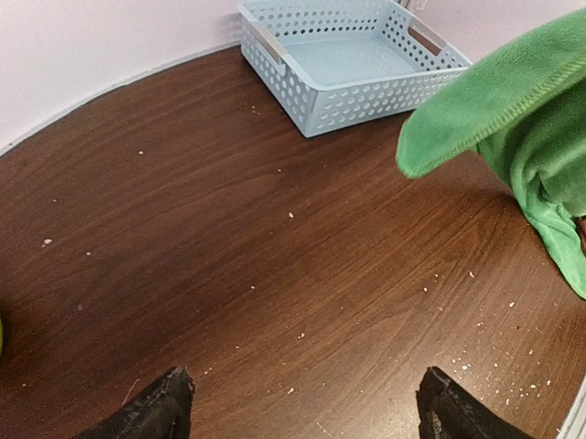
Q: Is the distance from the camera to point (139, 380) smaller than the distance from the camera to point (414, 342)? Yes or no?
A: yes
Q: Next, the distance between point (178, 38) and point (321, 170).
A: About 299 millimeters.
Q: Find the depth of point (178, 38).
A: Its depth is about 369 millimeters.
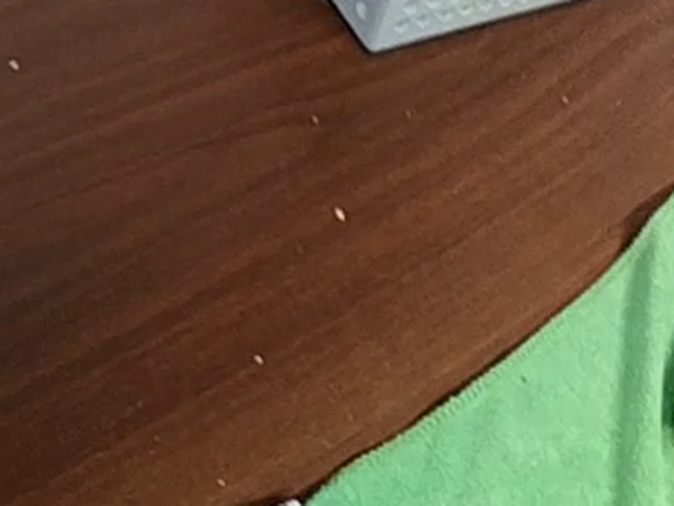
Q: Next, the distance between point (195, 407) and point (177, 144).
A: About 125 millimeters.
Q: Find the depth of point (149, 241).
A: Its depth is about 313 millimeters.
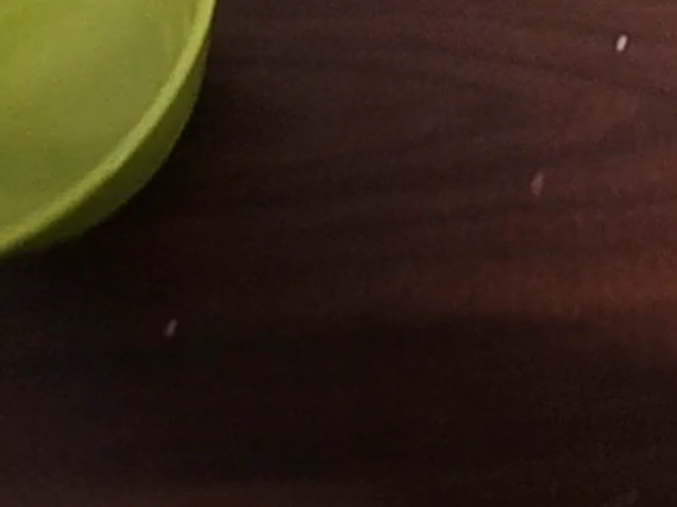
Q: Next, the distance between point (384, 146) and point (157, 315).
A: About 71 millimeters.
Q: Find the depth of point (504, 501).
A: Its depth is about 163 millimeters.
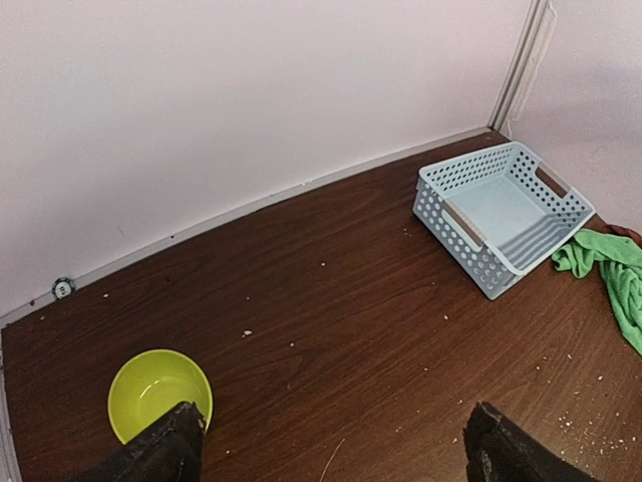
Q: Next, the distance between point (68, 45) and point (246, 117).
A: About 249 millimeters.
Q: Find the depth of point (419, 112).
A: Its depth is about 610 millimeters.
